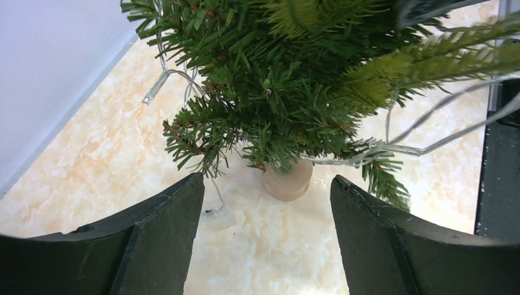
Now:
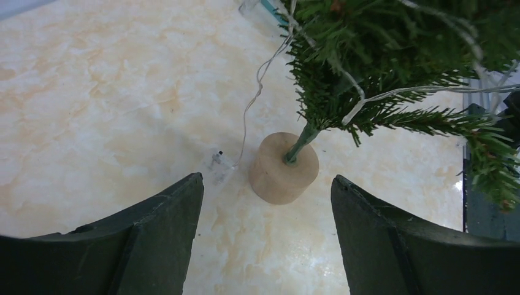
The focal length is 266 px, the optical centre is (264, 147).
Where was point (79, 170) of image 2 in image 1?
hidden
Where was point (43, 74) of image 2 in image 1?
[113, 139]
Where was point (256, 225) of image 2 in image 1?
[274, 219]
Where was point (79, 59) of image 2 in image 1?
[131, 120]
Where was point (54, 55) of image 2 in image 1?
[116, 122]
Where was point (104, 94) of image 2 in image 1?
[153, 142]
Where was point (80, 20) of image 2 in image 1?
[124, 86]
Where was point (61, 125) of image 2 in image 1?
[132, 173]
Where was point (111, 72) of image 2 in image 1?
[153, 123]
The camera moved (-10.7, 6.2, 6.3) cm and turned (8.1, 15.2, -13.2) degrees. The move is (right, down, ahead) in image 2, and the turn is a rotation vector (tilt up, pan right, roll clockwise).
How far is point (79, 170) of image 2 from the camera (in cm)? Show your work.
In image 1: hidden, so can't triangulate
Depth by eye ≈ 28.1 cm
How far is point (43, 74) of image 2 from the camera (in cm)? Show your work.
In image 1: (113, 139)
Lens distortion: small
Corrected for the turn = (113, 139) rotated by (-8.1, -15.2, 13.2) degrees = (5, 128)
Parallax in y = 128 - 74 = 54 px
Pixels from centre = 128 - 147 = -19 px
Depth = (focal length × move down - pixels from centre × move ahead) / parallax = (266 × 6.2 - (-19) × 6.3) / 54 = (1649.2 - (-119.7)) / 54 = 1768.9 / 54 = 32.8 cm
